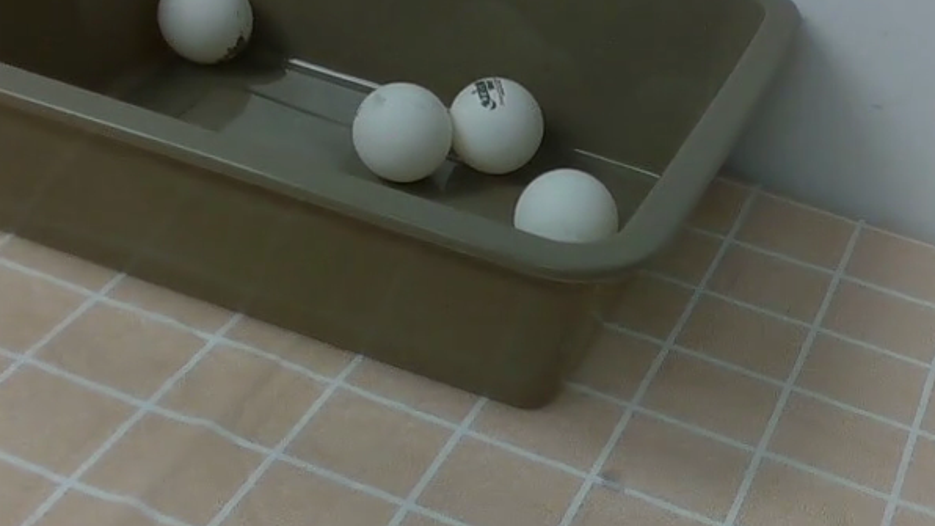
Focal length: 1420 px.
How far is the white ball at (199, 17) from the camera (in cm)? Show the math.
Physical size ≈ 3.9 cm
Opposite edges: (159, 17), (253, 17)
Apparent size = 253 − 159 = 94 px
Depth = focal length × physical size ÷ apparent size = 1420 × 3.9 ÷ 94 = 58.9 cm
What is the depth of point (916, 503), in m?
0.486
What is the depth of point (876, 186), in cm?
61.6
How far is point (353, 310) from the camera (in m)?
0.481
